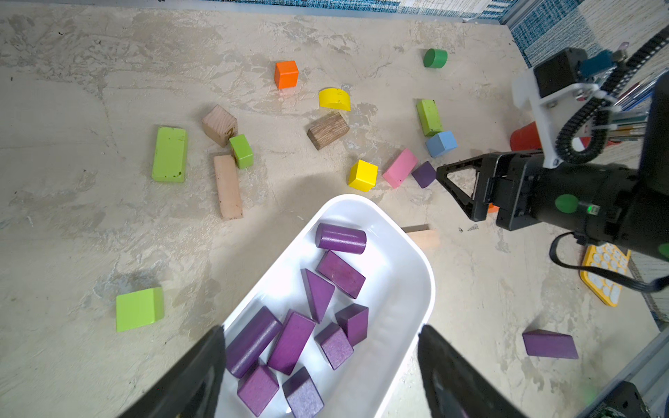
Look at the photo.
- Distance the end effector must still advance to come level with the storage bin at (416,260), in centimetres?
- 15.4 cm
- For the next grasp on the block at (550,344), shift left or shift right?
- right
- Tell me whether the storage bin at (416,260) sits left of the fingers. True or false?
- false
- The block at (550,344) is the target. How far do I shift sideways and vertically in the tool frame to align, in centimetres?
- right: 32.4 cm; down: 23.1 cm
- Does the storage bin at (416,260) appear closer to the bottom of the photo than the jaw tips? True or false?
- false
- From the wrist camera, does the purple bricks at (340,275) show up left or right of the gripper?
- right
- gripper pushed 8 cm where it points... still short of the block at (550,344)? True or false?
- true
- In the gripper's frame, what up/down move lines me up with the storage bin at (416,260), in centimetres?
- down: 9.3 cm
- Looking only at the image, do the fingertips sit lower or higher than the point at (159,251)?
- lower
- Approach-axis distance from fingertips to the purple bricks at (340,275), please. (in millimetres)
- 156 mm
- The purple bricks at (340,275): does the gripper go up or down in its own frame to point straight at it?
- down
